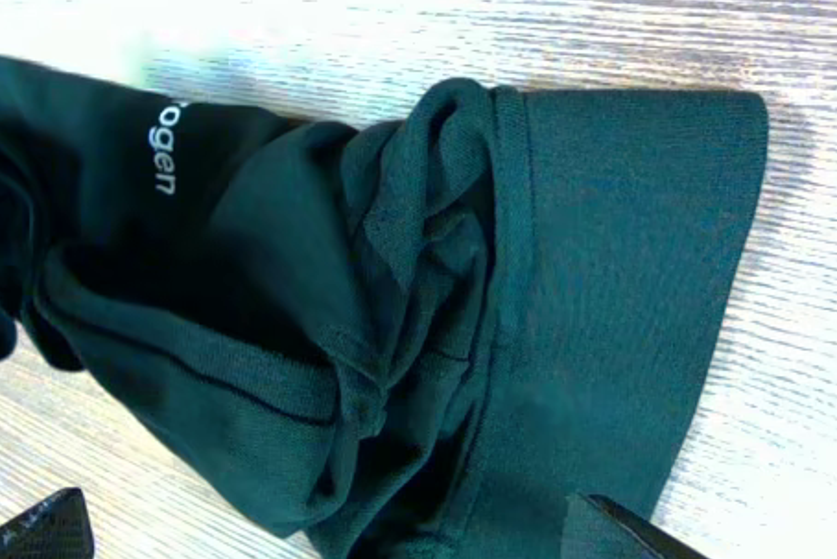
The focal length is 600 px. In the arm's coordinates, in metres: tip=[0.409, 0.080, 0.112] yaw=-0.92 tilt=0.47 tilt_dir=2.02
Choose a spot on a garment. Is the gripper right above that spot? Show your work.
Garment: at (384, 286)
Going straight down, the gripper lands at: (496, 310)
Offset right in the picture ≈ -0.029 m
Offset up in the picture ≈ 0.010 m
Picture right, in the arm's axes = (cos(yaw), sin(yaw)) = (cos(-0.92), sin(-0.92)) = (0.606, -0.796)
Picture up, in the arm's axes = (-sin(yaw), cos(yaw)) = (0.796, 0.606)
Move = offset right · picture right + offset up · picture up = -0.029 · (0.606, -0.796) + 0.010 · (0.796, 0.606) = (-0.010, 0.029) m
Goal = tip + move = (0.409, 0.080) + (-0.010, 0.029) = (0.399, 0.109) m
Distance to move = √((-0.010)² + 0.029²) = 0.031 m
Lined up (within 0.02 m)? 0.031 ≥ 0.02, so no
